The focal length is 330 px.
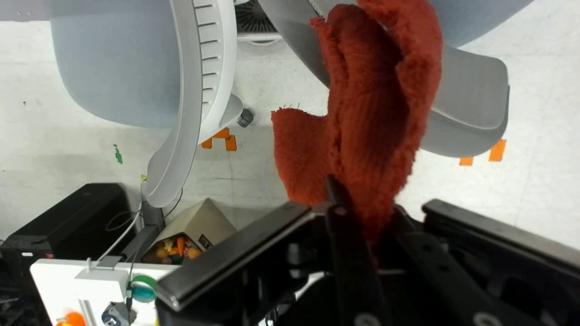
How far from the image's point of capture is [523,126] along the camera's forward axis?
1.254 metres

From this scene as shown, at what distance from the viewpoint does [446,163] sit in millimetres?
1343

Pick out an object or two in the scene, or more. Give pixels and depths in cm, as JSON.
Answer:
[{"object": "orange towel", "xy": [362, 122], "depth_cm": 14.8}]

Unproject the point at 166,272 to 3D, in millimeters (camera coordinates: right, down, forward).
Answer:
(-338, 302, 917)

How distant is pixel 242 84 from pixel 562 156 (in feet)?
4.104

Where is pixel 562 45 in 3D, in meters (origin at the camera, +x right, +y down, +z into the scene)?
(0.940, -0.404, 1.144)

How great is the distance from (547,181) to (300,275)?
5.092ft

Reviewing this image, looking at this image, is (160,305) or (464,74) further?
(464,74)

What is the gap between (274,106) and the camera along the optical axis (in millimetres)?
1333

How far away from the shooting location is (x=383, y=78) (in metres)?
0.151

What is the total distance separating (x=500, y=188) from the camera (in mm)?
1345

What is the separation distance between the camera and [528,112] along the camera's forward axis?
1.238 metres

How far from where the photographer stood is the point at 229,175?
4.790 ft

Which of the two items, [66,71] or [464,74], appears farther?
[66,71]

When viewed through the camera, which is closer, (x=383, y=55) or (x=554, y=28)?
(x=383, y=55)

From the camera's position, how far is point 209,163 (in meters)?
1.445

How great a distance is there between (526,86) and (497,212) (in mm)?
512

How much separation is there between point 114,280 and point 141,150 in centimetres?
68.9
